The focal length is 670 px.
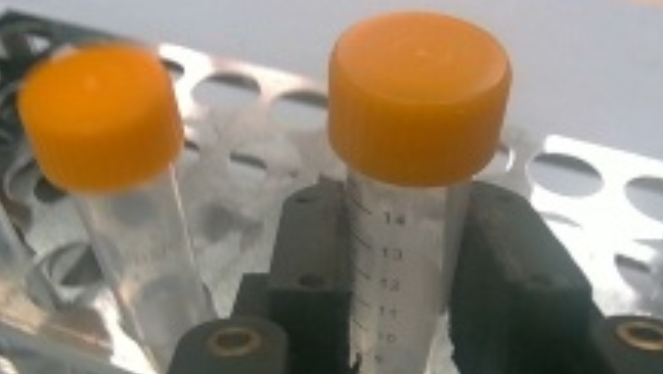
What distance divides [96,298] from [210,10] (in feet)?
0.854

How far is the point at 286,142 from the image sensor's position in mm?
172

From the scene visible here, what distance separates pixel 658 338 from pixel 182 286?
78 millimetres

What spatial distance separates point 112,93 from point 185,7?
295 millimetres

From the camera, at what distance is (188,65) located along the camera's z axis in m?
0.197

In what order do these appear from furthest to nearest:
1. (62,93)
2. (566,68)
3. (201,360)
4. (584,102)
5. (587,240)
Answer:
1. (566,68)
2. (584,102)
3. (587,240)
4. (62,93)
5. (201,360)

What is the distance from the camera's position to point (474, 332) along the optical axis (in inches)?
3.43

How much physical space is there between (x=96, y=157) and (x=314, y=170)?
8.0 centimetres

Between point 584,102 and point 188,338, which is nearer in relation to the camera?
point 188,338

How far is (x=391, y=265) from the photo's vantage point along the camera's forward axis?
8.4 cm

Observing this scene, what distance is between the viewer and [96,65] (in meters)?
0.095

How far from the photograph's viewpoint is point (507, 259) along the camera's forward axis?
8.0 cm

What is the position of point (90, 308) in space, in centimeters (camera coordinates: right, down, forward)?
(-4.9, 2.5, 13.4)

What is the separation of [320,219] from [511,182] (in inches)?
3.23

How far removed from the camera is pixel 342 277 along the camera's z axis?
0.079 m

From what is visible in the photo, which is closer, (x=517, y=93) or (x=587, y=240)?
(x=587, y=240)

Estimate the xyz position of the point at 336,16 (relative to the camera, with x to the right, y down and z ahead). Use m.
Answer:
(0.003, -0.089, 0.363)

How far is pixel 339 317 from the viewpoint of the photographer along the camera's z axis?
0.250 ft

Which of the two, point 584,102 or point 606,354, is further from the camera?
point 584,102

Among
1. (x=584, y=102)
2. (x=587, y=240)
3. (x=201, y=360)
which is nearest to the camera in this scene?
(x=201, y=360)

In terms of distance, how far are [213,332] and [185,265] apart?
0.043 meters

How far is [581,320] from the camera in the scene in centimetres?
7.5

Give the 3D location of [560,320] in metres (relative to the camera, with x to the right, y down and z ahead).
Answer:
(0.027, 0.015, 0.075)
